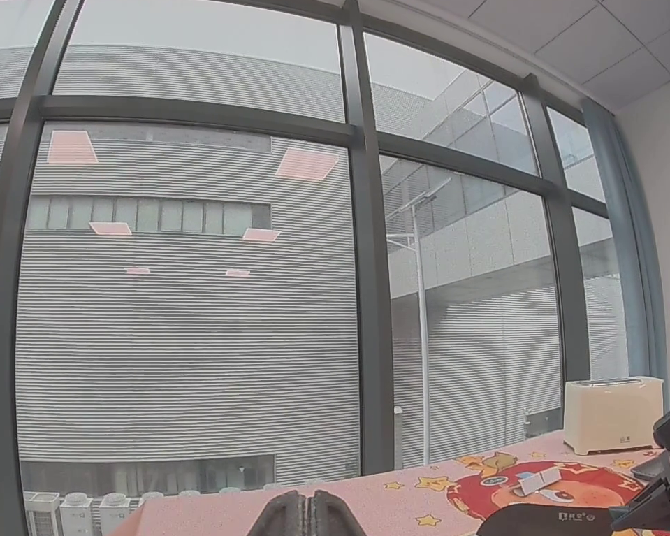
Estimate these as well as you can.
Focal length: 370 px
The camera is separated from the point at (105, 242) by 1.2 m.
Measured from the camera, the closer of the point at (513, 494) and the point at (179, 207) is the point at (513, 494).
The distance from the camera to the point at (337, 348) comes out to 1.5 m.
